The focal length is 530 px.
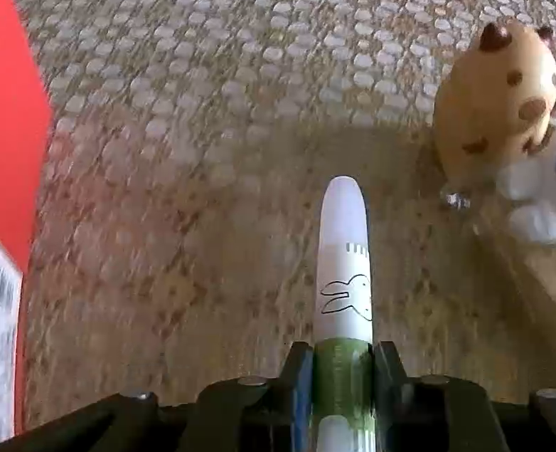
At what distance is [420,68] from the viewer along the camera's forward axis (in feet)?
0.904

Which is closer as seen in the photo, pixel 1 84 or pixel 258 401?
pixel 258 401

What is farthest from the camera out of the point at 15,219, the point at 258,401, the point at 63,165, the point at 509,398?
the point at 63,165

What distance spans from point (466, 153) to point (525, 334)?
0.256 ft

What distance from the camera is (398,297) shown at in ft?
0.656

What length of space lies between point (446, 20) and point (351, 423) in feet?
0.870

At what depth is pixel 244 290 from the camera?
202 mm

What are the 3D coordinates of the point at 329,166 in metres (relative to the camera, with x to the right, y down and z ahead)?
(0.023, -0.026, 0.236)

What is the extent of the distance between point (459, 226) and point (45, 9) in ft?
0.953

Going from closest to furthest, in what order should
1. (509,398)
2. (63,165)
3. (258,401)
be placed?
(258,401) < (509,398) < (63,165)

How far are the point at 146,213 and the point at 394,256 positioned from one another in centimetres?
10.4

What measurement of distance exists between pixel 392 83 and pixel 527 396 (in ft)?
0.555

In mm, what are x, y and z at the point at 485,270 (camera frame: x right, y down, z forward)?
(84, 18, 207)

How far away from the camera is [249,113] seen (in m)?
0.254

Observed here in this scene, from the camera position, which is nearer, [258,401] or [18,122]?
[258,401]

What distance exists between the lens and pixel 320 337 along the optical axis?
0.150m

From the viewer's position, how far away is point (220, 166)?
0.772 feet

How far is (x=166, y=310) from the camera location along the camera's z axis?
197 millimetres

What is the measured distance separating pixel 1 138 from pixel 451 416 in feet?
0.607

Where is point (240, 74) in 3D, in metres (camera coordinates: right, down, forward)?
(-0.020, -0.078, 0.270)

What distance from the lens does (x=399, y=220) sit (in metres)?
0.220

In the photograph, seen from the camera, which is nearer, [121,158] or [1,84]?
[1,84]

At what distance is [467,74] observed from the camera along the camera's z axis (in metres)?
0.194
